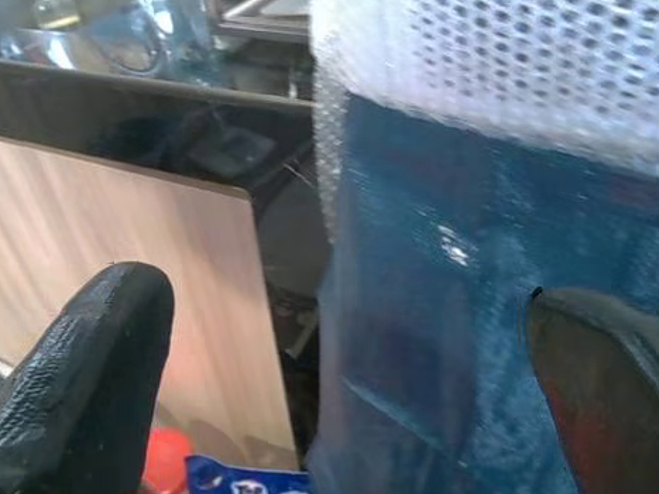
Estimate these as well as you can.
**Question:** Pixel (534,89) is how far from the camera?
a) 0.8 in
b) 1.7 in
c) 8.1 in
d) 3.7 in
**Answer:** c

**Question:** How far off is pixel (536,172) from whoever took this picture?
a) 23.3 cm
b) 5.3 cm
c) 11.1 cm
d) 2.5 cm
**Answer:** a

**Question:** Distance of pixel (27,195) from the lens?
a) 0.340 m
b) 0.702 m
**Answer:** b

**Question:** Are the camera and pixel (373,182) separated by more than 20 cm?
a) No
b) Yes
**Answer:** b

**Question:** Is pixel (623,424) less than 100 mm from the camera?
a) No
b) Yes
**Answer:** b

